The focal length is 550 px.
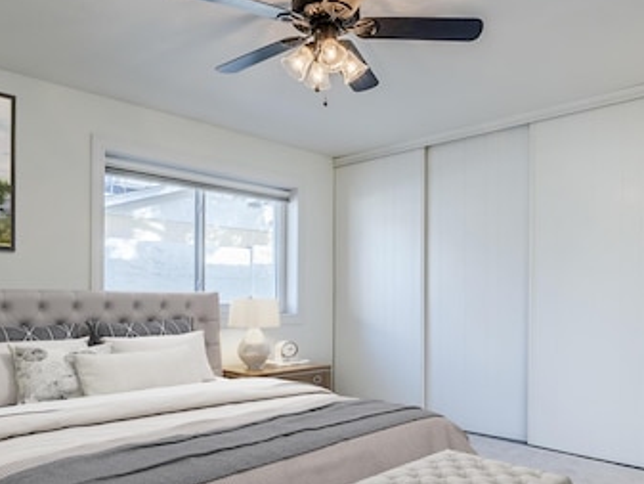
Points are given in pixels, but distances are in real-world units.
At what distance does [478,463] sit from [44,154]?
3284 mm

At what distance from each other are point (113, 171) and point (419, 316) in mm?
2858

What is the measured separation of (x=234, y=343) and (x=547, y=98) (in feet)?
10.2

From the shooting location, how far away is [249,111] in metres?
4.34

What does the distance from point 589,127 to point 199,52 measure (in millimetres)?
2771

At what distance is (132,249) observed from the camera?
4.27 m

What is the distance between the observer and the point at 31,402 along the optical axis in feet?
8.85

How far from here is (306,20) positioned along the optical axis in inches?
96.4

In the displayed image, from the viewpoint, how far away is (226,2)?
2.23 metres

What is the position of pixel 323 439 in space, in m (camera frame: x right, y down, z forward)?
(0.01, 0.82, 2.22)

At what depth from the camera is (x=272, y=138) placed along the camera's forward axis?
16.7 ft

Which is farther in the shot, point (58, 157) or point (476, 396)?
point (476, 396)

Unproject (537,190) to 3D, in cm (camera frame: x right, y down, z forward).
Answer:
(165, -38, 432)

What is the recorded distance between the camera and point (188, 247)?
4.63 meters

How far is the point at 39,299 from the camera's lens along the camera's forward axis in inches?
136

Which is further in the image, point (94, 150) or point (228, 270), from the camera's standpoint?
point (228, 270)

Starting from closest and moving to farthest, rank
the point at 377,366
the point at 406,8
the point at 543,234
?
the point at 406,8
the point at 543,234
the point at 377,366

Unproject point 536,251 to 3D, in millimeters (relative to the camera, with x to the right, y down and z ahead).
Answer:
(1645, 86, 4297)

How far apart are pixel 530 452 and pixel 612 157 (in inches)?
86.8

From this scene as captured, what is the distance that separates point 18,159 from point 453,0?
9.18ft

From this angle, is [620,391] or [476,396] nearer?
[620,391]

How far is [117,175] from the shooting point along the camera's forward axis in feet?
13.8

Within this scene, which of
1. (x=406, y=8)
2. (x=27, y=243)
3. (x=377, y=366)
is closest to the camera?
(x=406, y=8)
